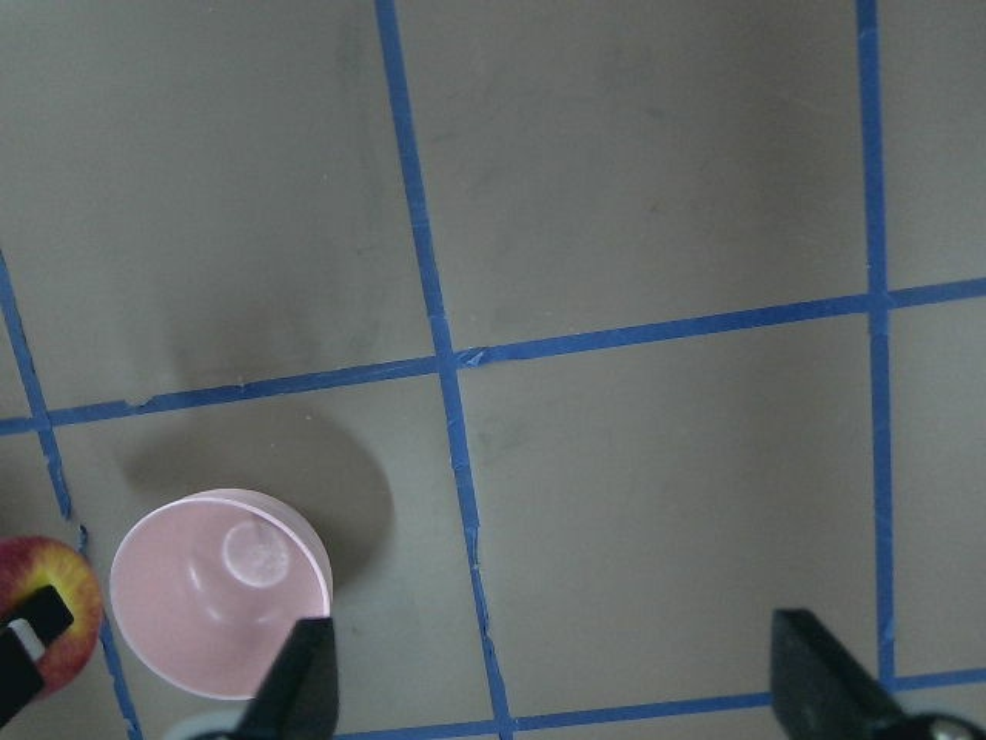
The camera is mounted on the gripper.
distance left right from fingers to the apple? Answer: Left 8.9in
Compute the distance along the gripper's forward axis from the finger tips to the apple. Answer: 6.3in
